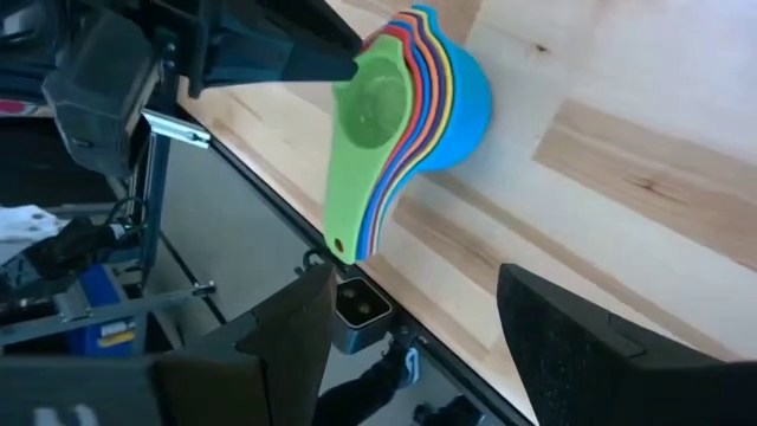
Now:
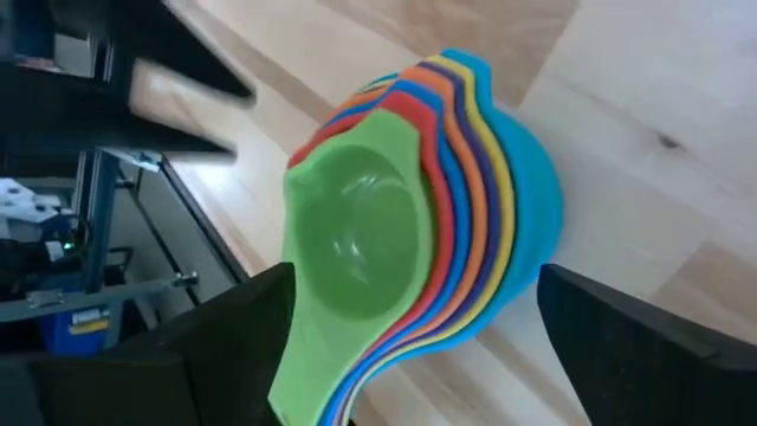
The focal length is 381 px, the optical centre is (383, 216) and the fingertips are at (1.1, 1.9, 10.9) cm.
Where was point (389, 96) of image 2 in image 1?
[386, 28]
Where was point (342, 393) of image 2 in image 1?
[375, 199]
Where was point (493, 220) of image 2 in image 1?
[441, 84]
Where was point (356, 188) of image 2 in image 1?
[376, 85]
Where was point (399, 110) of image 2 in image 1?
[392, 33]
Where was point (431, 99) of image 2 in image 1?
[407, 27]
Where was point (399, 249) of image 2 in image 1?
[395, 111]
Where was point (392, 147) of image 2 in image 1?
[390, 52]
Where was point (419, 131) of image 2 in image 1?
[402, 42]
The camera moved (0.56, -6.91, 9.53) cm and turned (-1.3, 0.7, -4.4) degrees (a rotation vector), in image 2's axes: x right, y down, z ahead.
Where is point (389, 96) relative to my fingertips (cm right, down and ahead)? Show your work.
In image 1: (386, 28)
Lens distortion: small
With the camera's turn undone = (386, 28) rotated by (1.3, -0.7, 4.4) degrees = (396, 18)
Disparity in y = 18 - 96 = -78 px
Pixels from centre = 18 - 216 = -198 px
Depth = (focal length * move down - pixels from centre * move ahead) / disparity = (381 * (-6.91) - (-198) * 9.53) / (-78) = (-2632.71 - (-1886.94)) / (-78) = -745.77 / (-78) = 9.6 cm
Right of the camera = (x - centre x) * depth / focal length = (389 - 383) * 9.6 / 381 = 0.2 cm
Down from the camera = (y - centre y) * depth / focal length = (96 - 216) * 9.6 / 381 = -3.0 cm
From the fingertips = (right, down, depth) - fingertips = (0.2, -3.0, 9.6) - (1.1, 1.9, 10.9) = (-0.9, -4.9, -1.3) cm
Is that point where the fingertips would close? no
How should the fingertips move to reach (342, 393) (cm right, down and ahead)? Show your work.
In image 1: (375, 199)
Lens distortion: small
With the camera's turn undone = (375, 199) rotated by (1.3, -0.7, 4.4) degrees = (372, 190)
Disparity in y = 190 - 393 = -203 px
Pixels from centre = 190 - 216 = -26 px
Depth = (focal length * move down - pixels from centre * move ahead) / disparity = (381 * (-6.91) - (-26) * 9.53) / (-203) = (-2632.71 - (-247.78)) / (-203) = -2384.93 / (-203) = 11.7 cm
Right of the camera = (x - centre x) * depth / focal length = (342 - 383) * 11.7 / 381 = -1.3 cm
Down from the camera = (y - centre y) * depth / focal length = (393 - 216) * 11.7 / 381 = 5.4 cm
From the fingertips = (right, down, depth) - fingertips = (-1.3, 5.4, 11.7) - (1.1, 1.9, 10.9) = (-2.4, 3.5, 0.8) cm
Is that point where the fingertips would close? no
